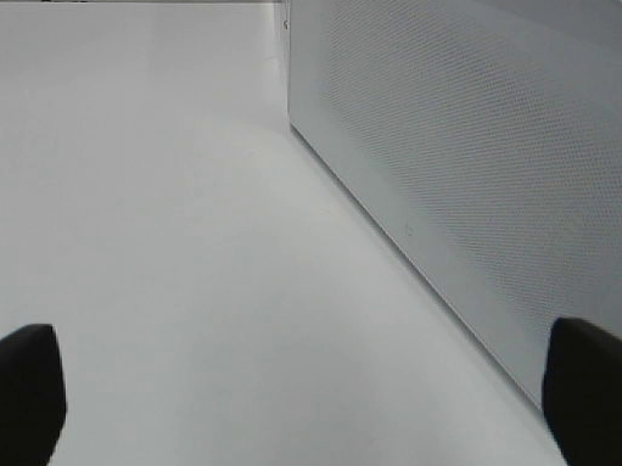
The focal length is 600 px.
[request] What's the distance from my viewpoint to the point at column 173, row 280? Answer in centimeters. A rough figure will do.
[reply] About 43 cm.
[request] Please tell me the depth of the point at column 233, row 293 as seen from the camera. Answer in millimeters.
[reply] It's 426 mm away.
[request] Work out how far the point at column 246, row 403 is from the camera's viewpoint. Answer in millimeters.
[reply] Roughly 376 mm.
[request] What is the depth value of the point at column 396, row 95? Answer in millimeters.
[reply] The depth is 377 mm.
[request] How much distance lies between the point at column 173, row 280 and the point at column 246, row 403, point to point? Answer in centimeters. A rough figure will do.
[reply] roughly 11 cm
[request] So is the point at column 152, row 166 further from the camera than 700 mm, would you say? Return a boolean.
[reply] False
